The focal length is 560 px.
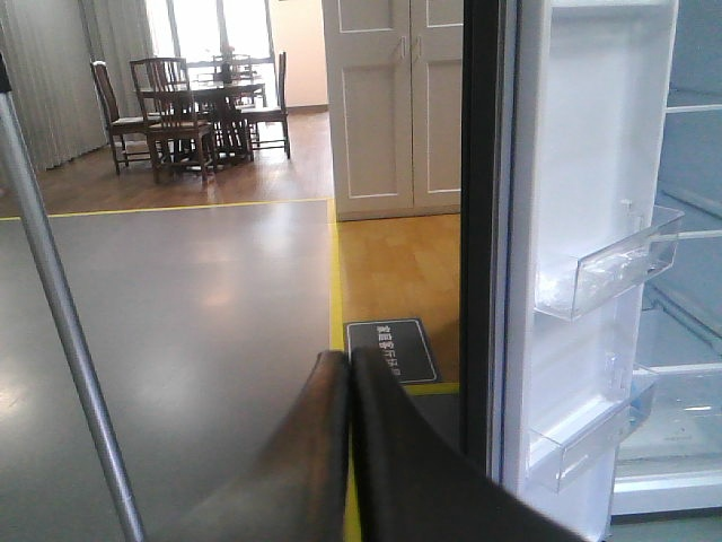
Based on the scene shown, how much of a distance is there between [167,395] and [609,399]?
1356mm

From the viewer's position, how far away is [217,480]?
1.44 meters

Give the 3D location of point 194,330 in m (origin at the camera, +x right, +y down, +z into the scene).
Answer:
(-0.610, 0.329, 2.227)

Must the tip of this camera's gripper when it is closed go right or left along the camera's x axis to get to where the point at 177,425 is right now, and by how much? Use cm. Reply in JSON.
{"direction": "left", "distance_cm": 50.5}

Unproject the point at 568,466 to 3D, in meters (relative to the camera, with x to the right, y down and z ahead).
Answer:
(0.340, 0.339, 0.871)

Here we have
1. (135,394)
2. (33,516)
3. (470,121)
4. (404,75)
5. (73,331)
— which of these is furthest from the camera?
(404,75)

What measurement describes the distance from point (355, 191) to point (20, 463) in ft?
8.08

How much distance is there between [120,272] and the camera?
289.3 cm

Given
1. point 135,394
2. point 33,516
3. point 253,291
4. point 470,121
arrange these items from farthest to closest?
point 253,291
point 135,394
point 33,516
point 470,121

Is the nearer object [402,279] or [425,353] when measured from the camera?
[425,353]

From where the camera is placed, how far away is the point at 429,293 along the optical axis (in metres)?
2.41

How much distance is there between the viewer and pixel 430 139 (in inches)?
137.61

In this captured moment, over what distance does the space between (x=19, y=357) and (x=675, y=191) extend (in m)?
2.24

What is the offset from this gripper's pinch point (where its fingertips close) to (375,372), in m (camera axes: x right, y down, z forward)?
(0.005, -0.007, -0.016)

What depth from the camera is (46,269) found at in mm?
602

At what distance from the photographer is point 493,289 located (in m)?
0.73

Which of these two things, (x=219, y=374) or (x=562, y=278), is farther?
(x=219, y=374)

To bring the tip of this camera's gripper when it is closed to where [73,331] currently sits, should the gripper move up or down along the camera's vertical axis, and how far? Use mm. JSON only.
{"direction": "down", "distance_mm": 64}

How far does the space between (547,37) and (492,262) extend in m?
0.27

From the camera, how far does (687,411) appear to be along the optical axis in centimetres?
119.6

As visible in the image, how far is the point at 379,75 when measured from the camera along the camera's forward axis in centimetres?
335.9

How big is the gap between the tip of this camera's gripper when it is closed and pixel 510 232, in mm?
622

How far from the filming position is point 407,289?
246.3 centimetres

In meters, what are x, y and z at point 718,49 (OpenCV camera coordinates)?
(0.782, -0.420, 1.183)

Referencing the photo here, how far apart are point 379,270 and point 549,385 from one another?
184.9 centimetres

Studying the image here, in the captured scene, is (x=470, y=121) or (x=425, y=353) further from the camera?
(x=425, y=353)

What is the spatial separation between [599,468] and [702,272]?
550 mm
